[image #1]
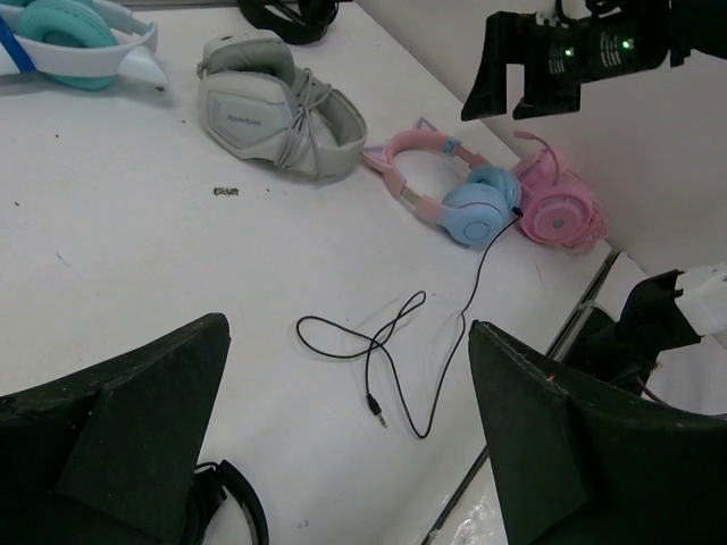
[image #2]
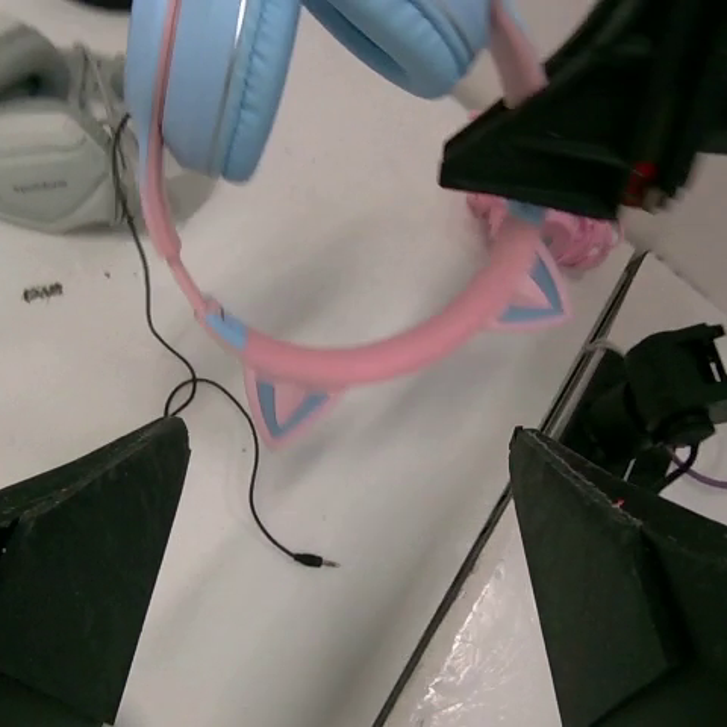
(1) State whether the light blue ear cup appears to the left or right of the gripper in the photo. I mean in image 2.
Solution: left
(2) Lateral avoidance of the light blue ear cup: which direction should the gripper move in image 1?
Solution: left
